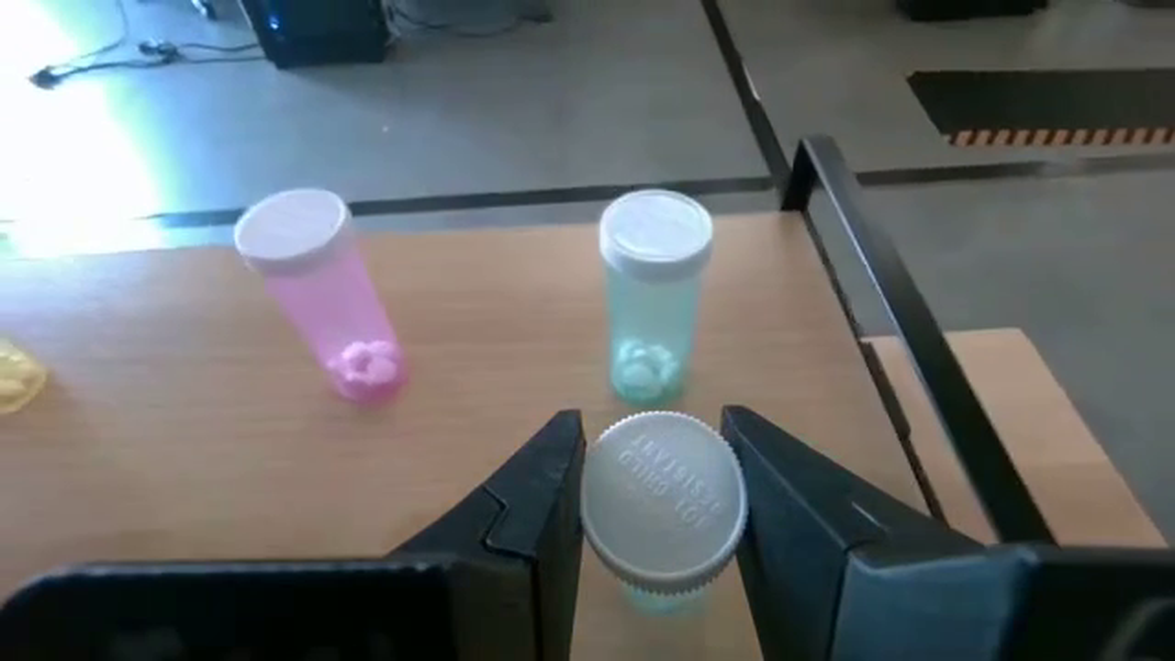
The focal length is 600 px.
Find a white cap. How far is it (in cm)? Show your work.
Pixel: (663, 498)
Opposite edges: (663, 412), (663, 592)
Size in the image = 592 − 412 = 180 px
Real size ≈ 2.6 cm
Distance from the camera = focal length × real size ÷ size in the image = 600 × 2.6 ÷ 180 = 8.7 cm
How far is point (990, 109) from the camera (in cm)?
212.9
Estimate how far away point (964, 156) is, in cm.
195.0
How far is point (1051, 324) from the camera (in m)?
1.47
